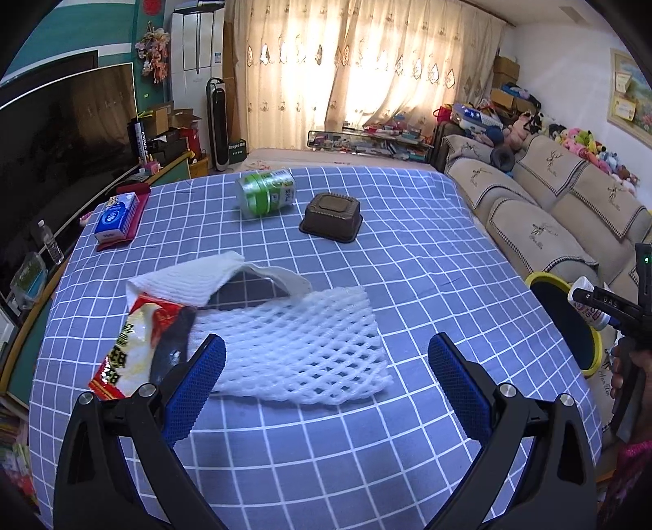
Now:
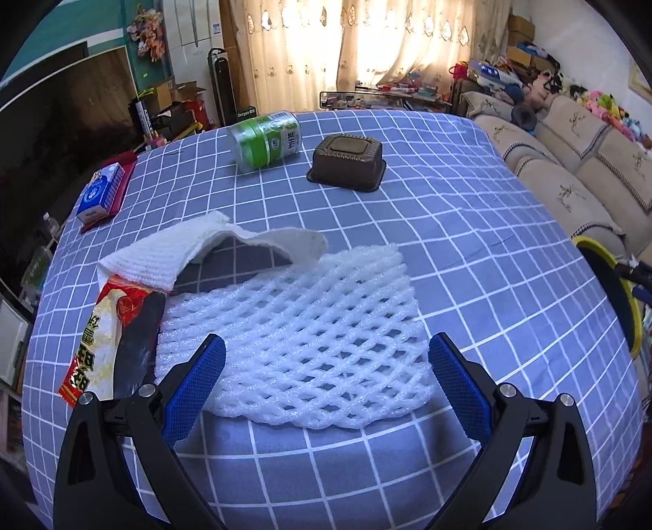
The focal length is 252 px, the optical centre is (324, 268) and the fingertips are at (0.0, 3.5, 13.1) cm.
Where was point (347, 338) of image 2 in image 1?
[328, 345]
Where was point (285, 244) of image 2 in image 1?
[285, 280]
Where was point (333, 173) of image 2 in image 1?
[320, 227]
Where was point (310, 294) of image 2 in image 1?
[303, 316]
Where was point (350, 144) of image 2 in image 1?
[335, 202]
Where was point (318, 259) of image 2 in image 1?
[308, 294]
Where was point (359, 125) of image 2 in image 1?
[343, 182]
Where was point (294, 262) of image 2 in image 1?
[292, 295]
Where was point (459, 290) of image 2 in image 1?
[411, 318]
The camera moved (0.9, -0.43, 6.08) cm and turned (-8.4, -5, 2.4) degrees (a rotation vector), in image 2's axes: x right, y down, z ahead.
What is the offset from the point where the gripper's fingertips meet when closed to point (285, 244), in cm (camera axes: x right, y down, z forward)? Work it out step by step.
Same point in image 1: (285, 280)
Lens distortion: small
With the camera's turn undone = (285, 280) rotated by (8.4, 5, -2.4) degrees = (307, 244)
Parallax in x = 307 - 285 = 22 px
Pixels from centre = 307 - 324 = -17 px
Depth = (focal length * move right - pixels from centre * move ahead) / parallax = (252 * 0.9 - (-17) * 6.08) / 22 = (226.8 - (-103.36)) / 22 = 330.16 / 22 = 15.0 cm
Right of the camera = (x - centre x) * depth / focal length = (285 - 324) * 15.0 / 252 = -2.3 cm
Down from the camera = (y - centre y) * depth / focal length = (244 - 268) * 15.0 / 252 = -1.4 cm
From the fingertips = (right, down, depth) - fingertips = (-2.3, -1.4, 15.0) - (0.0, 3.5, 13.1) = (-2.3, -4.9, 1.9) cm
Is that point where the fingertips would close? no
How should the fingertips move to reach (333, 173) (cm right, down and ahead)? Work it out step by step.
Same point in image 1: (320, 227)
Lens distortion: too large to triangulate
Estimated depth ≈ 21.1 cm
Right of the camera ≈ 0.9 cm
Down from the camera ≈ -8.3 cm
From the fingertips = (right, down, depth) - fingertips = (0.9, -8.3, 21.1) - (0.0, 3.5, 13.1) = (0.9, -11.8, 8.0) cm
Is that point where the fingertips would close? no
